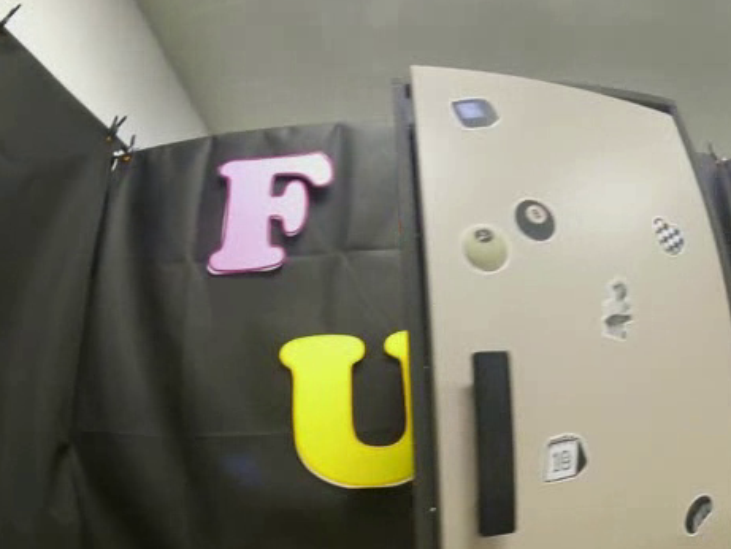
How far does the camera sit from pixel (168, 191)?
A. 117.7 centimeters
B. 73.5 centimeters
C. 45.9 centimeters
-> A
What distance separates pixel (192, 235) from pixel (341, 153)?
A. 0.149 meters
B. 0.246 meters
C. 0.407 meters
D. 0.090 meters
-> C
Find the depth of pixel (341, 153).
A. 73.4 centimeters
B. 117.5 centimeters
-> B
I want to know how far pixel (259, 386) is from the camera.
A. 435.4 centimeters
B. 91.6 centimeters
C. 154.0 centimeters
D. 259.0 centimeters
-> B
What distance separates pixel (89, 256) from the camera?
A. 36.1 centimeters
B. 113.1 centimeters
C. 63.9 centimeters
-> B
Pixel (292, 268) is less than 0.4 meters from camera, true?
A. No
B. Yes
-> A
